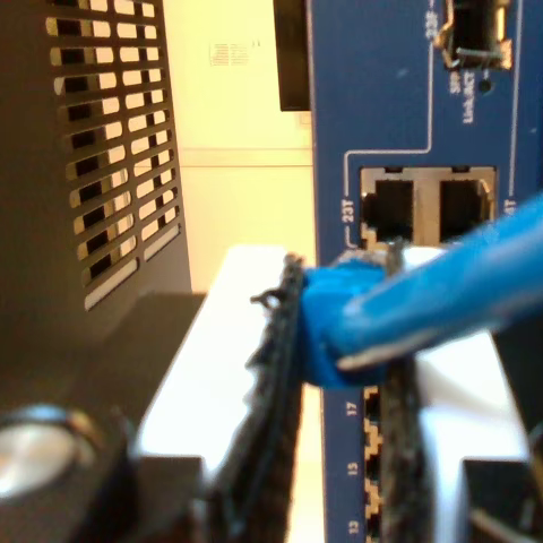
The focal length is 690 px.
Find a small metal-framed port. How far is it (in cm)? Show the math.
Position in the image: (472, 40)
Opposite edges: (437, 35), (506, 35)
Apparent size = 506 - 437 = 69 px
Physical size ≈ 1.2 cm
Depth = focal length · physical size / apparent size = 690 · 1.2 / 69 = 12.0 cm
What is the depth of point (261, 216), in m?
2.653
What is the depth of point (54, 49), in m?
0.340
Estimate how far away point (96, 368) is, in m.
0.075
